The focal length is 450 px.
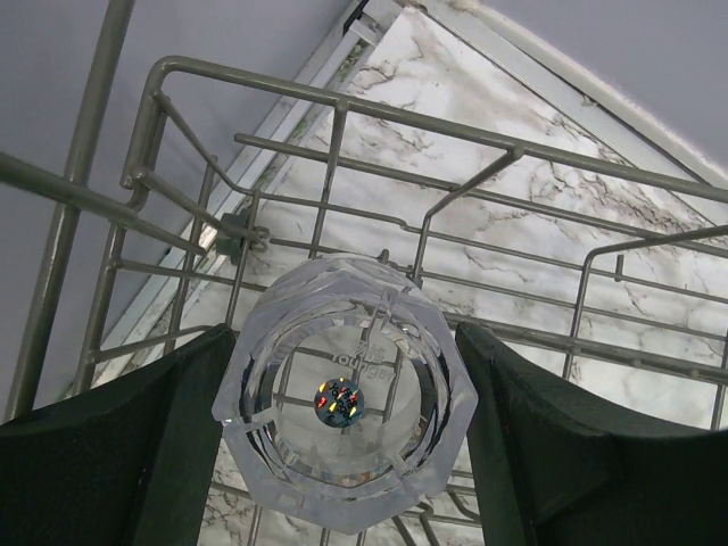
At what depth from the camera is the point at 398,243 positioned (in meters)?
0.31

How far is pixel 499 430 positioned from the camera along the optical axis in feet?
0.33

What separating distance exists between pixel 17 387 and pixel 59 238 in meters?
0.03

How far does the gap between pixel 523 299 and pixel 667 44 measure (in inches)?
7.50

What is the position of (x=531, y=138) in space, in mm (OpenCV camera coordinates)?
(121, -104, 328)

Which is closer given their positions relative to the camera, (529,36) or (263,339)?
(263,339)

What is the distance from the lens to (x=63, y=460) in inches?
2.43

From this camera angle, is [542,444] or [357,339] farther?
[357,339]

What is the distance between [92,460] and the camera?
6.8 centimetres

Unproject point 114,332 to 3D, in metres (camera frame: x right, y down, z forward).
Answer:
(-0.169, 0.036, 0.295)

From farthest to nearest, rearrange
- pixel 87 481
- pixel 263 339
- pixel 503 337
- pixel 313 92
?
pixel 503 337 → pixel 313 92 → pixel 263 339 → pixel 87 481

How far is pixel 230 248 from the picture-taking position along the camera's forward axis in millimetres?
273

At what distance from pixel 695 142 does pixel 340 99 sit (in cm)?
33.1

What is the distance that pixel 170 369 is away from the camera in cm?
10.1

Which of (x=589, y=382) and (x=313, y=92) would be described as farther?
(x=589, y=382)

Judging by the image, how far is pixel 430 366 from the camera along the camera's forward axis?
4.48 inches

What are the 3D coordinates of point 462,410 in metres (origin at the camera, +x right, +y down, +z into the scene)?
(0.024, 0.033, 0.112)

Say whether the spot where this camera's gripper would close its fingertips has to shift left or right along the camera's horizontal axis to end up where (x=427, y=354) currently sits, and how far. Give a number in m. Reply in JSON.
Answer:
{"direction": "right", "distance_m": 0.022}

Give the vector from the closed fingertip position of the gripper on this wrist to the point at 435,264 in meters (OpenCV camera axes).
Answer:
(0.054, -0.029, 0.164)

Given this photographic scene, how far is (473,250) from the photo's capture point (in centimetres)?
31.7

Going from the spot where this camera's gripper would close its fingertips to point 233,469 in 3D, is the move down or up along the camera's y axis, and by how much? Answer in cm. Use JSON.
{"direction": "down", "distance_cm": 10.3}

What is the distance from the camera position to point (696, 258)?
1.106 ft

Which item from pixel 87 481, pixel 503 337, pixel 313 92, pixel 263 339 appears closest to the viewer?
pixel 87 481

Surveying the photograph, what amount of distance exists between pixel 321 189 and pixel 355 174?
0.03 metres

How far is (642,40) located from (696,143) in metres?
0.10

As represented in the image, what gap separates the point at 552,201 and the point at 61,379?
1.141ft

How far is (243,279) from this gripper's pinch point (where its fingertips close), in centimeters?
16.5
